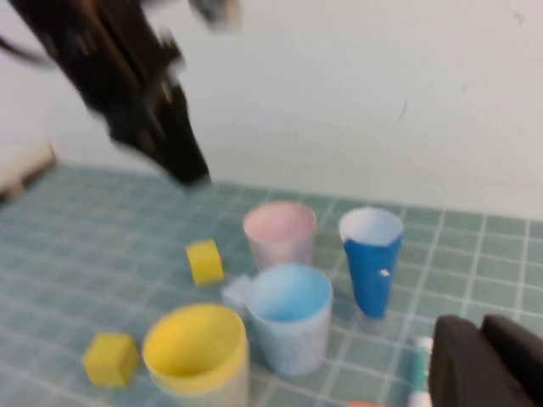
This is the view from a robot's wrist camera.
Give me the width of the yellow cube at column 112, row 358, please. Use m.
0.050 m
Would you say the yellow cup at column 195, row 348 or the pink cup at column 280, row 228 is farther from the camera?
the pink cup
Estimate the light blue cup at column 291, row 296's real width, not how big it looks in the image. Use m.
0.066 m
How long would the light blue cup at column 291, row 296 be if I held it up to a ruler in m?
0.097 m
